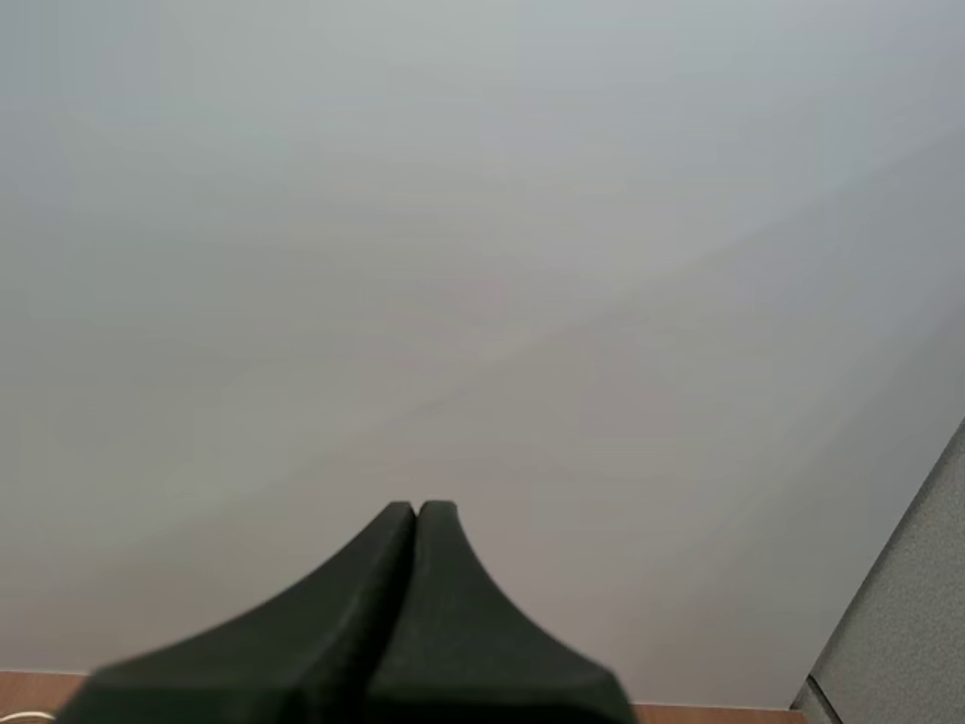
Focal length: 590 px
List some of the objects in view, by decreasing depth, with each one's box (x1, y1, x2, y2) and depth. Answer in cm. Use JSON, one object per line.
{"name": "gray partition panel", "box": [813, 425, 965, 724], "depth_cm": 48.8}
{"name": "white board", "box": [0, 0, 965, 706], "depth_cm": 37.9}

